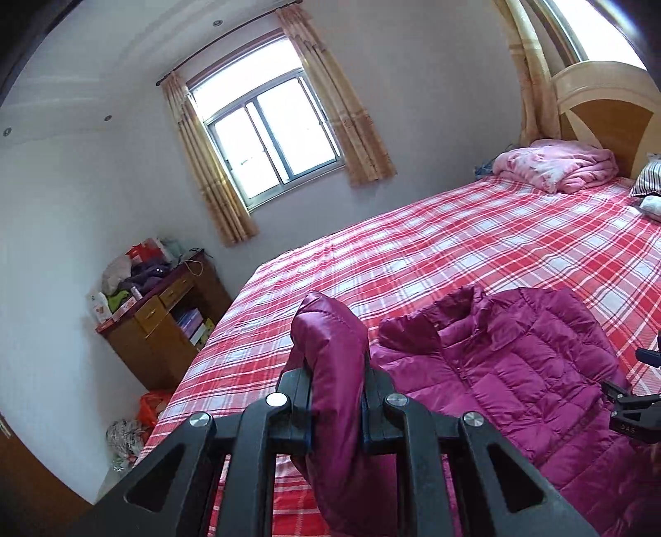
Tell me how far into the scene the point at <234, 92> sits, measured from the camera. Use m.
1.71 meters

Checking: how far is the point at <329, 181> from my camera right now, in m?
2.01 meters

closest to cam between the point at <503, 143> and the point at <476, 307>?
The point at <476, 307>

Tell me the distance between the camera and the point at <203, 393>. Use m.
0.54 meters

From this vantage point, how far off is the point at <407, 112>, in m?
1.68 meters

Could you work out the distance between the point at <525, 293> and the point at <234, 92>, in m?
2.56 meters

